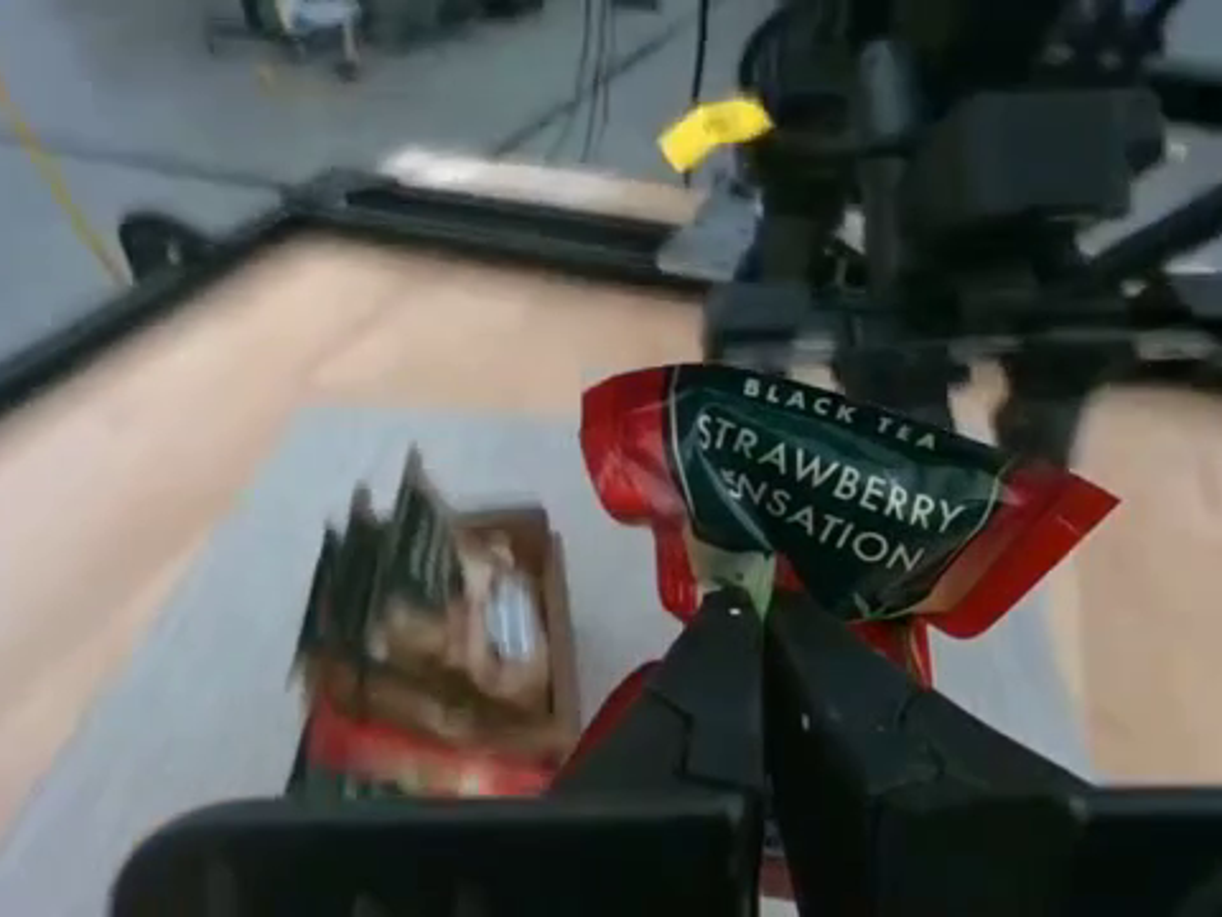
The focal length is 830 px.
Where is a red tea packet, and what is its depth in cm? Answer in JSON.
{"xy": [912, 526], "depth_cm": 11.4}
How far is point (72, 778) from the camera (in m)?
0.281
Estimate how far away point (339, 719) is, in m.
0.208
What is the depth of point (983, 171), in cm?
22.4
